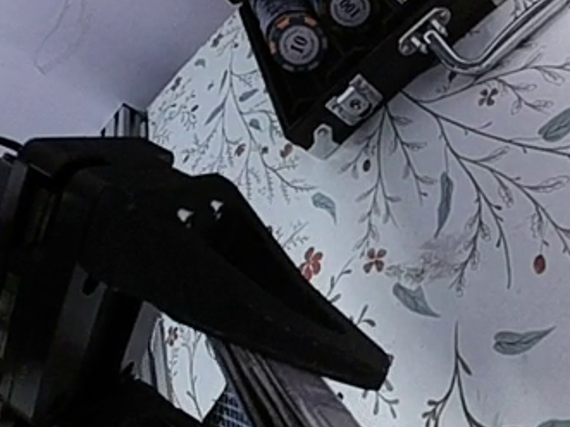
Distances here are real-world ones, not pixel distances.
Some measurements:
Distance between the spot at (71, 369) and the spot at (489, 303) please About 0.168 meters
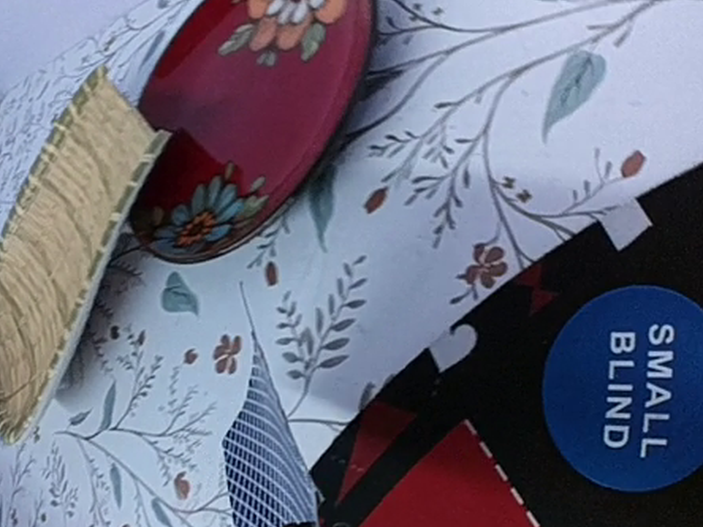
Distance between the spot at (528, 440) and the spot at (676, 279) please About 0.055 meters
